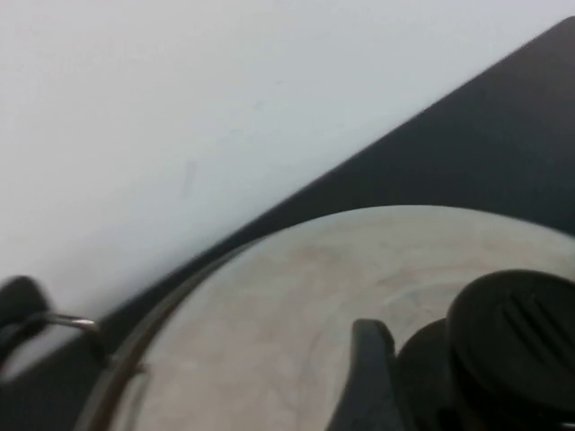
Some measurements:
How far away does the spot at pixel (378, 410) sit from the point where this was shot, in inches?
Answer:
3.0 in.
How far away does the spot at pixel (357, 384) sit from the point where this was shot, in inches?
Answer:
3.3 in.
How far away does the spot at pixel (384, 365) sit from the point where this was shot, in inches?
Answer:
3.5 in.
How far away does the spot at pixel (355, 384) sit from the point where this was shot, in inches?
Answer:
3.3 in.
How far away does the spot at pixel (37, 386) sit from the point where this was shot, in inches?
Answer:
15.6 in.
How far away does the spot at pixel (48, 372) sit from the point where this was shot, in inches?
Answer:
15.9 in.
